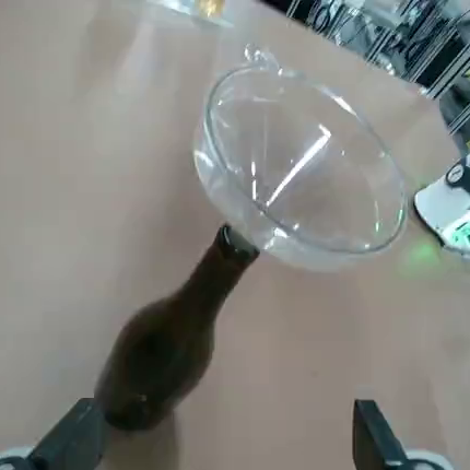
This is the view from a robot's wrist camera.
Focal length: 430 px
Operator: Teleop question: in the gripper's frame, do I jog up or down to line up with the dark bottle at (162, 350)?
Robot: Down.
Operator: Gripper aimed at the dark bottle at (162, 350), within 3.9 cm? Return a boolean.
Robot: False
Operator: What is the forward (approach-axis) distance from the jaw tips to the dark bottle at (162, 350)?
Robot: About 17.9 cm.
